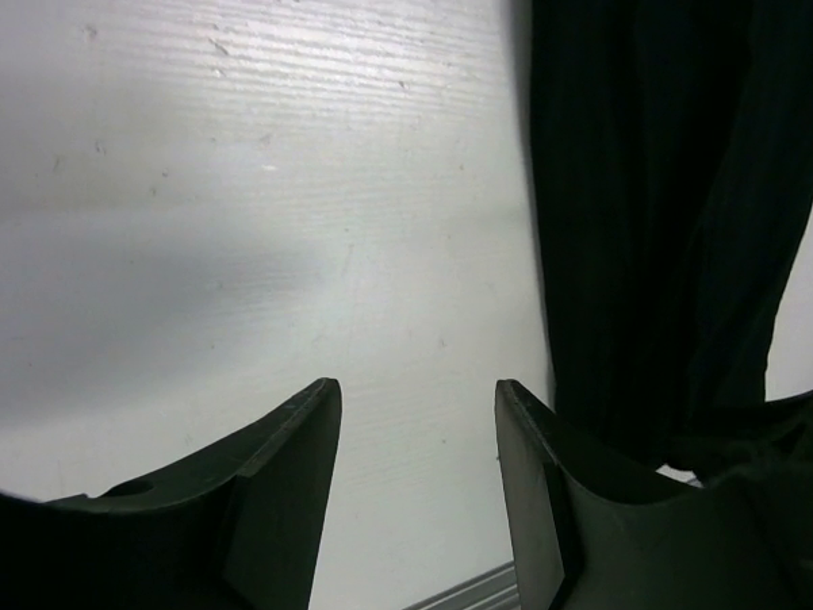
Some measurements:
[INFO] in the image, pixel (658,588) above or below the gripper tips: below
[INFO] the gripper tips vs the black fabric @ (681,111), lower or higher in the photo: lower
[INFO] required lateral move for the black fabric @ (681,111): right
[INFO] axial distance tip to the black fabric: 6.7 inches
